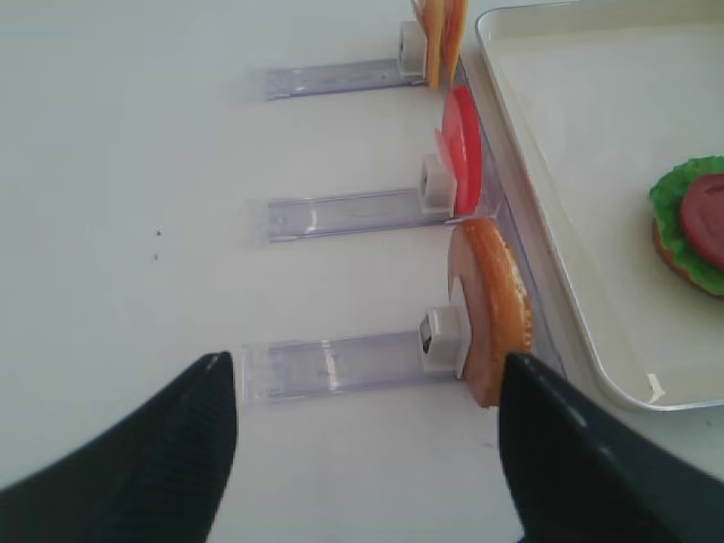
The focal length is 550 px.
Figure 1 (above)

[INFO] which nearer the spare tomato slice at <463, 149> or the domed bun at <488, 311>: The domed bun
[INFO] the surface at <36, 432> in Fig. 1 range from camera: 31.2 cm
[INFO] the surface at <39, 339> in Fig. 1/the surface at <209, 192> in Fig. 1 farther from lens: The surface at <209, 192> in Fig. 1
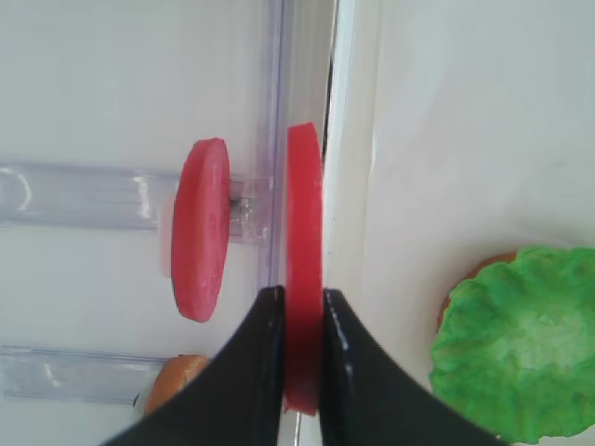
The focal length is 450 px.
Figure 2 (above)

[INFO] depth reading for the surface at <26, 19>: 22.3 cm
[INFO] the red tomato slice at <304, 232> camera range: 10.0 cm
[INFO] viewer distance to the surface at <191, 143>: 23.9 cm
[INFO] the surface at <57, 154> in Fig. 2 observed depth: 24.2 cm
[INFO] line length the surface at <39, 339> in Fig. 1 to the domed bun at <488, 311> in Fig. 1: 27.4 cm
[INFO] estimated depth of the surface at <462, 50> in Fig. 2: 22.2 cm
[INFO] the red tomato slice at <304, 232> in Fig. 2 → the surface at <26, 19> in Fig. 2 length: 20.5 cm
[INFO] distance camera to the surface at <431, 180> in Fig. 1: 36.1 cm
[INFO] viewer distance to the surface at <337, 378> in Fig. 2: 7.9 cm
